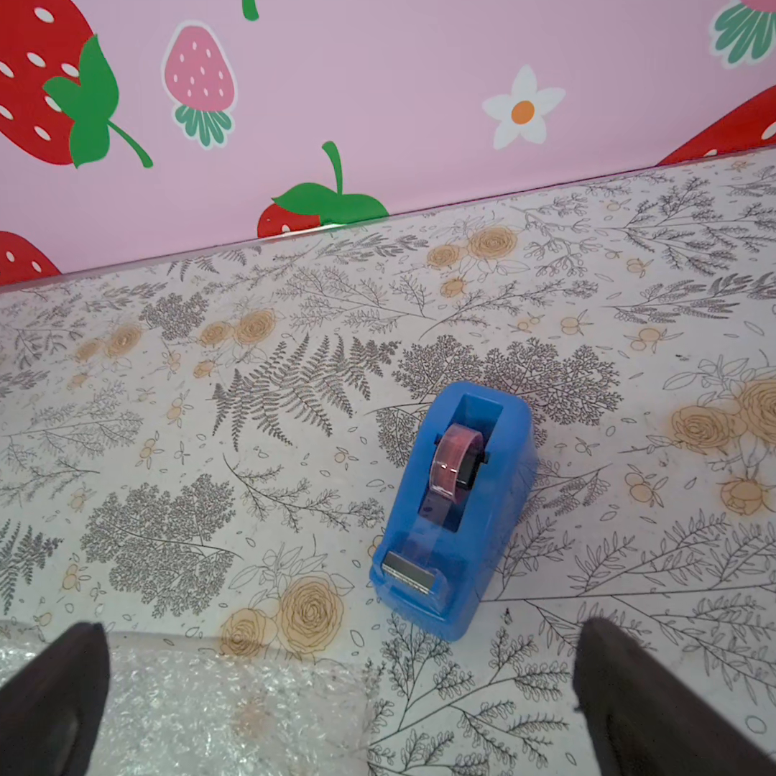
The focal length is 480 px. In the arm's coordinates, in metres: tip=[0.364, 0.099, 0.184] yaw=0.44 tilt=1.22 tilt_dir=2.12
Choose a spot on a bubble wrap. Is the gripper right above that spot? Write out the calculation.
Bubble wrap: pixel (223, 737)
Spot straight below the gripper: (446, 764)
Gap right in the image ≈ -0.112 m
Gap up in the image ≈ 0.013 m
Image right, in the arm's axes = (cos(yaw), sin(yaw)) = (cos(0.44), sin(0.44)) = (0.905, 0.426)
Image up, in the arm's axes = (-sin(yaw), cos(yaw)) = (-0.426, 0.905)
Move = gap right * image right + gap up * image up = -0.112 * (0.905, 0.426) + 0.013 * (-0.426, 0.905) = (-0.107, -0.036) m
Target = tip + move = (0.364, 0.099) + (-0.107, -0.036) = (0.257, 0.063) m
Distance to move = sqrt((-0.107)^2 + (-0.036)^2) = 0.113 m
Lined up (within 0.02 m)? 0.113 >= 0.02, so no
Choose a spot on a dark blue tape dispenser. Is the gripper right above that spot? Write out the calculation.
Dark blue tape dispenser: pixel (472, 465)
Spot straight below the gripper: (446, 764)
Gap right in the image ≈ 0.035 m
Gap up in the image ≈ 0.107 m
Image right, in the arm's axes = (cos(yaw), sin(yaw)) = (cos(0.44), sin(0.44)) = (0.905, 0.426)
Image up, in the arm's axes = (-sin(yaw), cos(yaw)) = (-0.426, 0.905)
Move = gap right * image right + gap up * image up = 0.035 * (0.905, 0.426) + 0.107 * (-0.426, 0.905) = (-0.014, 0.112) m
Target = tip + move = (0.364, 0.099) + (-0.014, 0.112) = (0.350, 0.211) m
Distance to move = sqrt((-0.014)^2 + 0.112^2) = 0.113 m
Lined up (within 0.02 m)? 0.113 >= 0.02, so no
